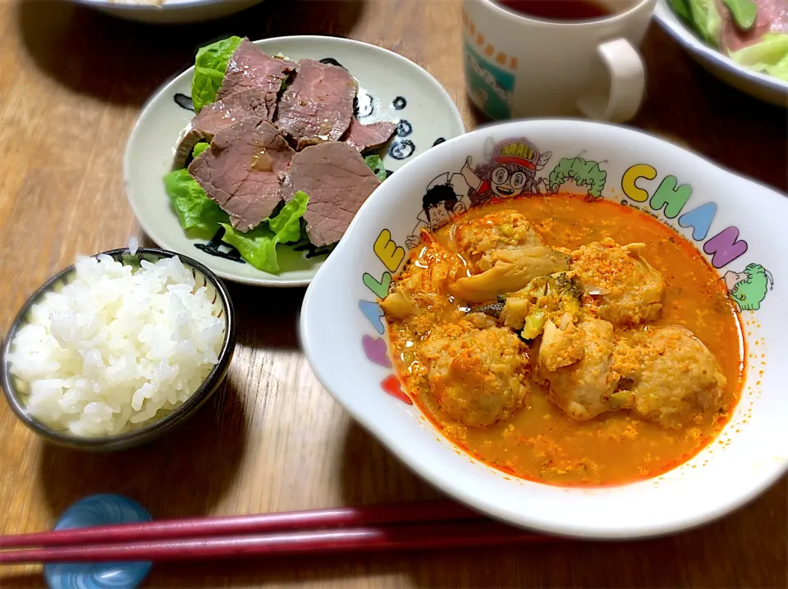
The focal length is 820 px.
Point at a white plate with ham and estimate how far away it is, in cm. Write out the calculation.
Location: (277, 149)
Opposite edges: (134, 211), (437, 83)
Size in pixels = sqrt((437 - 134)^2 + (211 - 83)^2) = 329 px
Real size ≈ 17.5 cm
Distance = focal length * real size / size in pixels = 820 * 17.5 / 329 = 43.6 cm
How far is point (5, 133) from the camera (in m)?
0.484
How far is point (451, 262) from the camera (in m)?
0.367
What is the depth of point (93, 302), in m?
0.359
